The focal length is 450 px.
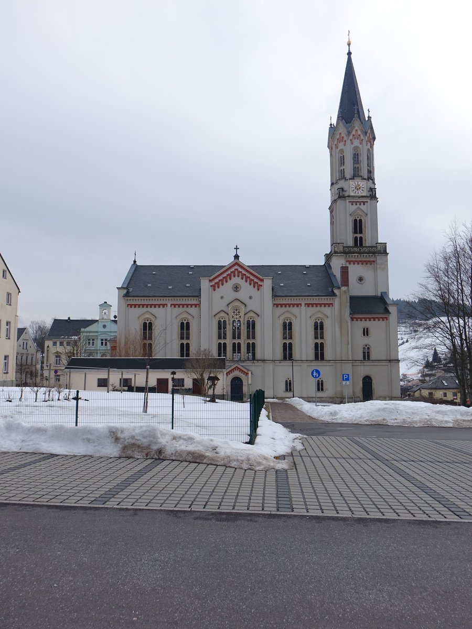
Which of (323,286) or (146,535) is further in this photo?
(323,286)

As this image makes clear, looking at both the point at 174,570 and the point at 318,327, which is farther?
the point at 318,327

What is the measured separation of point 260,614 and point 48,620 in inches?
72.2

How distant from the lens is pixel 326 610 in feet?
13.5

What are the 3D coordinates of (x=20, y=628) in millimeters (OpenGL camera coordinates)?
(-1794, -2609, -3770)

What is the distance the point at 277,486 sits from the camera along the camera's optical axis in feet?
28.3

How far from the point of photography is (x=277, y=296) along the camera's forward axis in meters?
53.4

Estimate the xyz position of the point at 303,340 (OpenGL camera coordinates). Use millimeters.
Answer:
(7773, -3055, -52312)

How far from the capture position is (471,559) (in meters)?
5.35

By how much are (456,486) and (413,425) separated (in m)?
13.1

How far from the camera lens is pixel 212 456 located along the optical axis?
10.5 meters

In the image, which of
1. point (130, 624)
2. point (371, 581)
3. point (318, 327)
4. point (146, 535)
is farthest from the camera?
point (318, 327)

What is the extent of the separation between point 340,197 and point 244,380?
1040 inches

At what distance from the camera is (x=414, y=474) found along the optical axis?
1005 cm

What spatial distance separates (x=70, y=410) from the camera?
17641mm

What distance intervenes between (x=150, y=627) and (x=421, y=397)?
7280cm

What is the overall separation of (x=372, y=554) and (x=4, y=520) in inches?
198

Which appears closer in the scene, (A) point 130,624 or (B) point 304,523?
(A) point 130,624

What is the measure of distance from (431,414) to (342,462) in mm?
13375

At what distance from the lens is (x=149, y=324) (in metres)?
53.9

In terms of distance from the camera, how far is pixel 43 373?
67125mm

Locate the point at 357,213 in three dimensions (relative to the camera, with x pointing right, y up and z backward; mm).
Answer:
(15358, 12770, -57375)

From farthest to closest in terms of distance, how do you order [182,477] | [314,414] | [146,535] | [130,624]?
1. [314,414]
2. [182,477]
3. [146,535]
4. [130,624]
